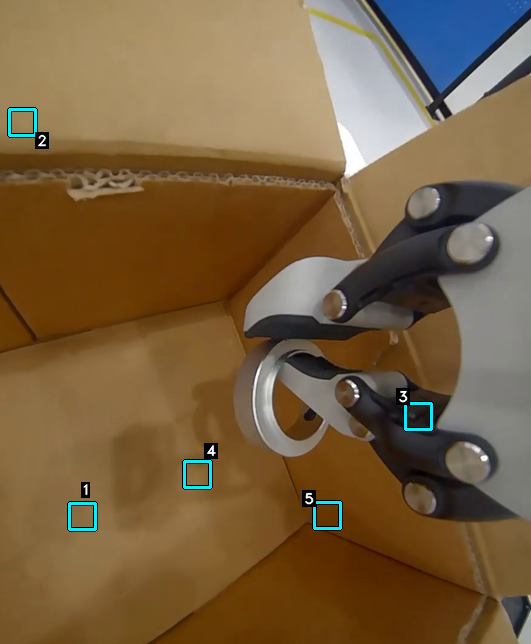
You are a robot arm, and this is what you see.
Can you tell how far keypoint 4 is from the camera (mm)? 211 millimeters
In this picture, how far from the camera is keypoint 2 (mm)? 78 millimeters
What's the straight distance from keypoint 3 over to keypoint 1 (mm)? 214 millimeters
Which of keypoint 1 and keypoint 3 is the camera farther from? keypoint 1
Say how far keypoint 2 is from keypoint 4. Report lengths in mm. 220 millimeters
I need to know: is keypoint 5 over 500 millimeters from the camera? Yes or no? no
